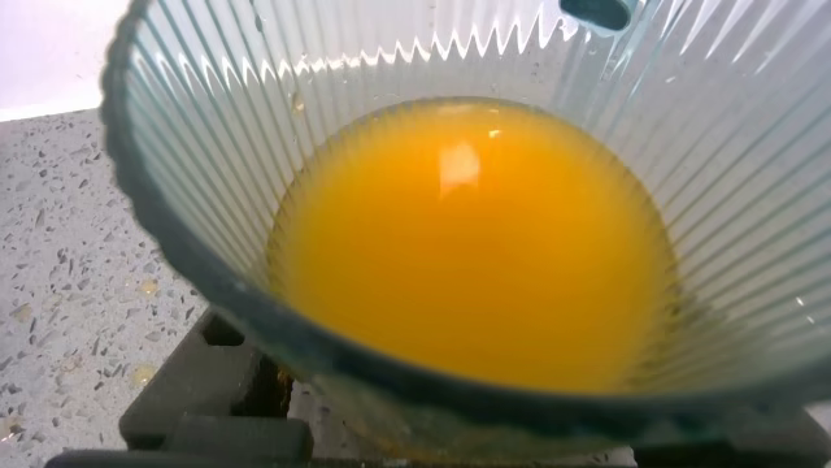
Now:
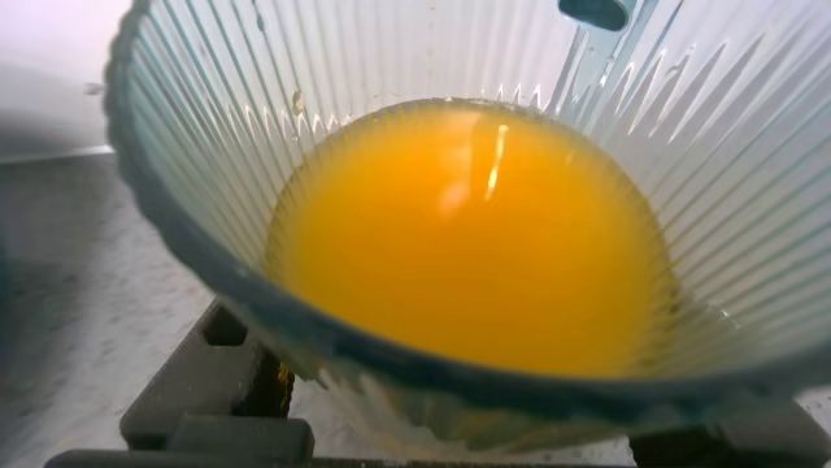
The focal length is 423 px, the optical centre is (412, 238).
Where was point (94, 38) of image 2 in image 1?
out of view
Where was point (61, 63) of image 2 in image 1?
out of view
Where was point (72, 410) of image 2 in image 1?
out of view
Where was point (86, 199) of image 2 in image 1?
out of view
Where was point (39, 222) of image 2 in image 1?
out of view
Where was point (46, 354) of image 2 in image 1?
out of view
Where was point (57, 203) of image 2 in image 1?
out of view
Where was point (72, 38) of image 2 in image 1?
out of view
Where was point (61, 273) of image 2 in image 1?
out of view
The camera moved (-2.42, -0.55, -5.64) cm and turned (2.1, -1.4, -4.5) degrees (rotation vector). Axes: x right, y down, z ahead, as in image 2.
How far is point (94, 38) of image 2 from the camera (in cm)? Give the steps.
Match in image 1: out of view, so can't triangulate
Estimated depth ≈ 20.1 cm
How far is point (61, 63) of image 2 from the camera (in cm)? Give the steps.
Match in image 1: out of view, so can't triangulate
Estimated depth ≈ 20.7 cm
